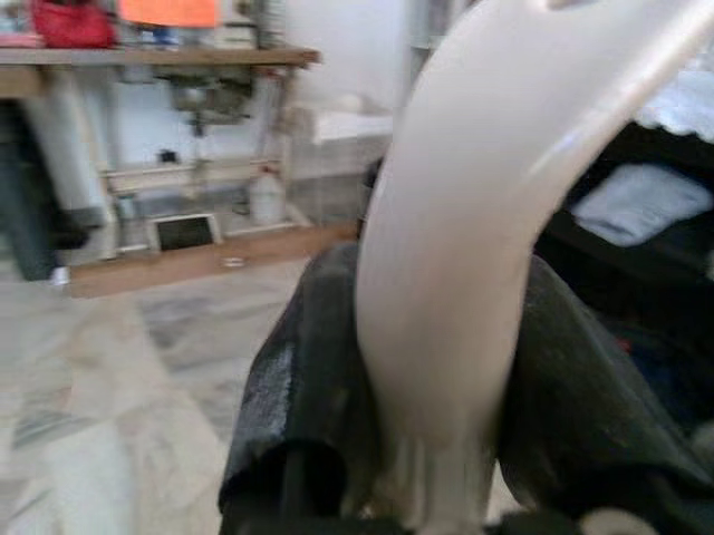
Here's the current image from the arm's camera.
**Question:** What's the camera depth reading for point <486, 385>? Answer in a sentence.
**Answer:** In this image, the depth of point <486, 385> is roughly 6.2 centimetres.

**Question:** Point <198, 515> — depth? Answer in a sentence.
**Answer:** The picture puts point <198, 515> at a depth of 85.1 centimetres.

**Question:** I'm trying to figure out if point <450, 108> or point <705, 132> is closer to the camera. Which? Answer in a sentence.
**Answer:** Point <450, 108> and point <705, 132> differ in depth, and the closer of them is point <450, 108>.

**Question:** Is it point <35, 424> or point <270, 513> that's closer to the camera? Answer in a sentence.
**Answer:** Of point <35, 424> and point <270, 513>, nearest the camera position is point <270, 513>.

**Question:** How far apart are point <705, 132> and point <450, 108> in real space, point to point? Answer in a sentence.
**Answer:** The real-world distance between point <705, 132> and point <450, 108> is approximately 103.7 centimetres.

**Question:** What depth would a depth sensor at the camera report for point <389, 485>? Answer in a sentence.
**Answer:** The camera sees point <389, 485> at a depth of 6.8 centimetres.

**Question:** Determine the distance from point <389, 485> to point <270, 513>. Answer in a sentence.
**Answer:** The distance of point <389, 485> from point <270, 513> is about 2.2 centimetres.

